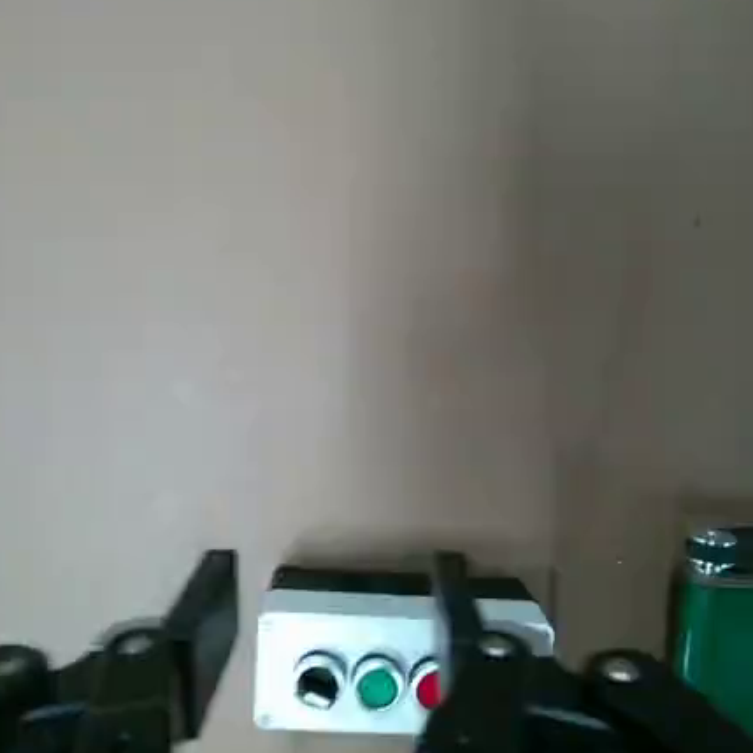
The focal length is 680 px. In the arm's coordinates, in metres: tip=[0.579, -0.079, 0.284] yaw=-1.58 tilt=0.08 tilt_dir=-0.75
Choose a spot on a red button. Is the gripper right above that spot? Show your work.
Red button: pixel (427, 681)
Going straight down, the gripper lands at: (345, 409)
Offset right in the picture ≈ 0.044 m
Offset up in the picture ≈ -0.145 m
Picture right, in the arm's axes = (cos(yaw), sin(yaw)) = (cos(-1.58), sin(-1.58)) = (-0.009, -1.000)
Picture up, in the arm's axes = (-sin(yaw), cos(yaw)) = (1.000, -0.009)
Move = offset right × picture right + offset up × picture up = 0.044 × (-0.009, -1.000) + (-0.145) × (1.000, -0.009) = (-0.145, -0.043) m
New position = tip + move = (0.579, -0.079) + (-0.145, -0.043) = (0.434, -0.122) m
Distance to move = √((-0.145)² + (-0.043)²) = 0.151 m
Lined up (within 0.02 m)? 0.151 ≥ 0.02, so no
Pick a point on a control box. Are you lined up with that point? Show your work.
Control box: pixel (348, 664)
Going straight down, the gripper lands at: (345, 409)
Offset right in the picture ≈ 0.000 m
Offset up in the picture ≈ -0.138 m
Picture right, in the arm's axes = (cos(yaw), sin(yaw)) = (cos(-1.58), sin(-1.58)) = (-0.009, -1.000)
Picture up, in the arm's axes = (-sin(yaw), cos(yaw)) = (1.000, -0.009)
Move = offset right × picture right + offset up × picture up = 0.000 × (-0.009, -1.000) + (-0.138) × (1.000, -0.009) = (-0.138, 0.001) m
New position = tip + move = (0.579, -0.079) + (-0.138, 0.001) = (0.441, -0.078) m
Distance to move = √((-0.138)² + 0.001²) = 0.138 m
Lined up (within 0.02 m)? 0.138 ≥ 0.02, so no
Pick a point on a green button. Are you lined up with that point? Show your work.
Green button: pixel (376, 687)
Going straight down, the gripper lands at: (345, 409)
Offset right in the picture ≈ 0.016 m
Offset up in the picture ≈ -0.148 m
Picture right, in the arm's axes = (cos(yaw), sin(yaw)) = (cos(-1.58), sin(-1.58)) = (-0.009, -1.000)
Picture up, in the arm's axes = (-sin(yaw), cos(yaw)) = (1.000, -0.009)
Move = offset right × picture right + offset up × picture up = 0.016 × (-0.009, -1.000) + (-0.148) × (1.000, -0.009) = (-0.148, -0.015) m
New position = tip + move = (0.579, -0.079) + (-0.148, -0.015) = (0.431, -0.094) m
Distance to move = √((-0.148)² + (-0.015)²) = 0.149 m
Lined up (within 0.02 m)? 0.149 ≥ 0.02, so no
